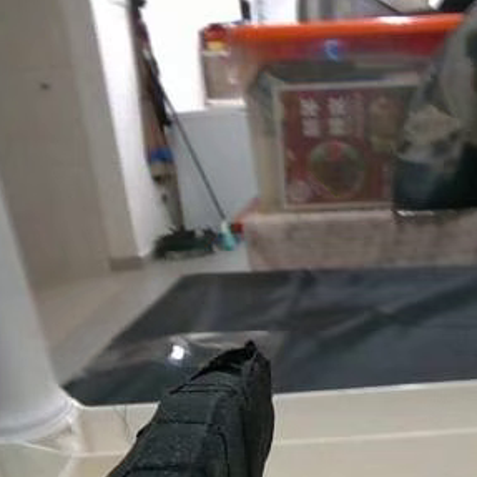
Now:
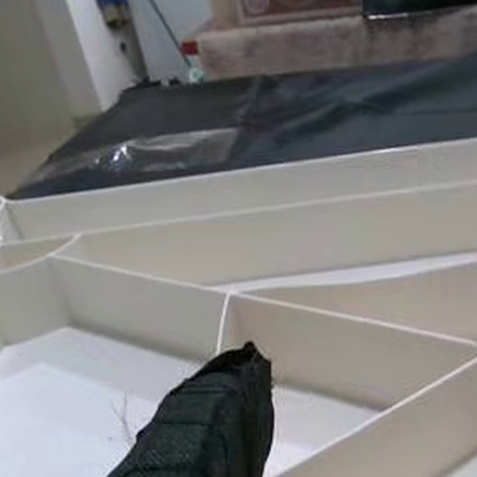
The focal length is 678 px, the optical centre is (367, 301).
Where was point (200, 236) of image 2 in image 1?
hidden
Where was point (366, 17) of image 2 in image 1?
[396, 212]
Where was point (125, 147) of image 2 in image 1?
[184, 340]
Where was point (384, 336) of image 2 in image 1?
out of view
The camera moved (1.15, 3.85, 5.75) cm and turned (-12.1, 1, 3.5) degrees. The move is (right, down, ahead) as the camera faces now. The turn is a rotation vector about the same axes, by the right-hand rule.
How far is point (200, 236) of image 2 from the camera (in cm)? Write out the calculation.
In image 1: hidden, so can't triangulate
Depth ≈ 29.7 cm
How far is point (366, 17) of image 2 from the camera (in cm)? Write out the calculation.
In image 1: (396, 212)
Lens distortion: small
With the camera's turn undone = (396, 212) rotated by (12.1, -1, -3.5) degrees = (375, 59)
Parallax in y = 59 − 17 = 42 px
Pixels from centre = 59 − 301 = -242 px
Depth = (focal length × move down − pixels from centre × move ahead) / parallax = (678 × 3.85 − (-242) × 5.75) / 42 = (2610.3 − (-1391.5)) / 42 = 4001.8 / 42 = 95.3 cm
